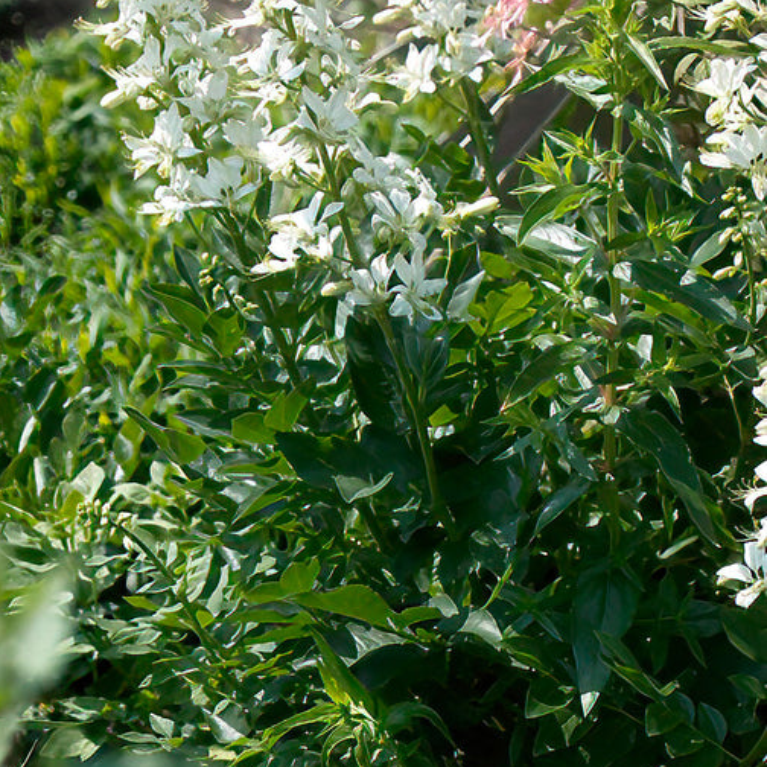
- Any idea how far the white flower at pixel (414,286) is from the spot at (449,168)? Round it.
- Roughly 0.3m.
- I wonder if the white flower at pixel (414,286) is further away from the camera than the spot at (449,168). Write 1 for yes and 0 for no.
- 0
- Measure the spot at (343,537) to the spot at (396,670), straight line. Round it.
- Roughly 0.1m.
